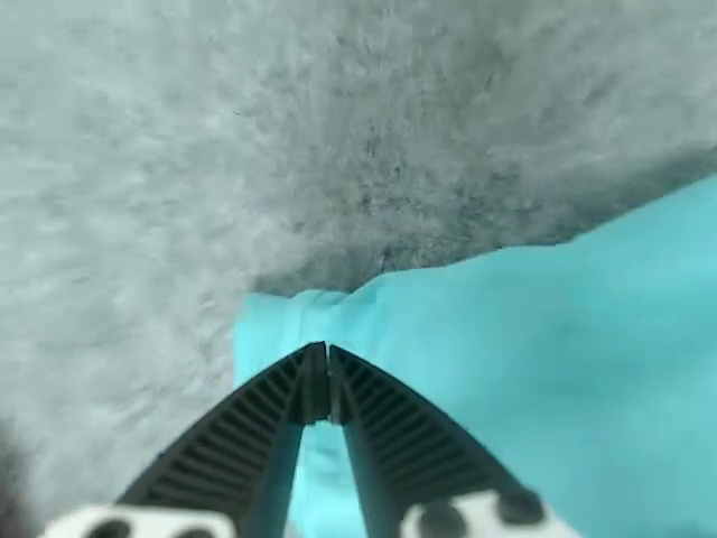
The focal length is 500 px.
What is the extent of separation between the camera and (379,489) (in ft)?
0.27

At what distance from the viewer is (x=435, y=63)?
15.8 centimetres

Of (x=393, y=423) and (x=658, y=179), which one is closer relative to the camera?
(x=393, y=423)

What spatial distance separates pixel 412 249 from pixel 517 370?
0.05 m

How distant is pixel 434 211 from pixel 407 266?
2.0 cm

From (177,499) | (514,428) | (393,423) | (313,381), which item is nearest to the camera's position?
(177,499)

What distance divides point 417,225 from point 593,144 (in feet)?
0.20

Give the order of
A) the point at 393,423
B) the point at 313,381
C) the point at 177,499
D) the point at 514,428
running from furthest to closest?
the point at 514,428, the point at 313,381, the point at 393,423, the point at 177,499

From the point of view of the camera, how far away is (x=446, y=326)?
0.507 ft

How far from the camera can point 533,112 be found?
0.517 feet

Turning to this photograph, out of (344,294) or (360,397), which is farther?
(344,294)

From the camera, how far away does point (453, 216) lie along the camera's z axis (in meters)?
0.16

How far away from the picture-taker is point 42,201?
0.17 metres

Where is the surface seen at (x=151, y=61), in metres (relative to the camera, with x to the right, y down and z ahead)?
(-0.066, -0.067, 0.163)

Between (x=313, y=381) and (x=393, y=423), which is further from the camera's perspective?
(x=313, y=381)

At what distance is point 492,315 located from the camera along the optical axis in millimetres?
154

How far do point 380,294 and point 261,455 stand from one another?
0.242 ft

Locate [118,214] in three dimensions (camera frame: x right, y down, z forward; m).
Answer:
(-0.080, -0.019, 0.170)

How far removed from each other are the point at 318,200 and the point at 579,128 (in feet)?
0.28

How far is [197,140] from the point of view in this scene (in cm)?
16.5

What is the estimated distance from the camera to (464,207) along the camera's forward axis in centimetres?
16.2

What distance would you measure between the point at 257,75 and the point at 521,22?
8.3 cm

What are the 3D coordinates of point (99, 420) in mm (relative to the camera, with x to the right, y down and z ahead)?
(-91, 53, 178)
